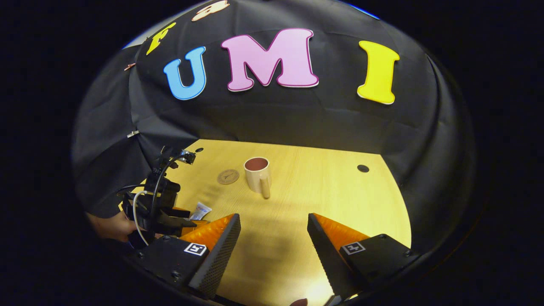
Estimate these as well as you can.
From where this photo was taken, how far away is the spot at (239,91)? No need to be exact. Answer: Maybe 0.47 m.
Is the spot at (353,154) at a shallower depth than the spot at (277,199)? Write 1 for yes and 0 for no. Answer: 0
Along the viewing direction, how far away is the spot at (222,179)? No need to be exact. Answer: Somewhere near 0.47 m.
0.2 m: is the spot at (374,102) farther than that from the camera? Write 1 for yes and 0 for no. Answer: 1
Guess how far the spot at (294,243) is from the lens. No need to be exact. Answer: Depth: 0.25 m.
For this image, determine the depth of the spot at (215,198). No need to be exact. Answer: About 0.39 m from the camera.
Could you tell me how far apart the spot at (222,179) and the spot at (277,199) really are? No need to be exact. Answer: ~0.22 m
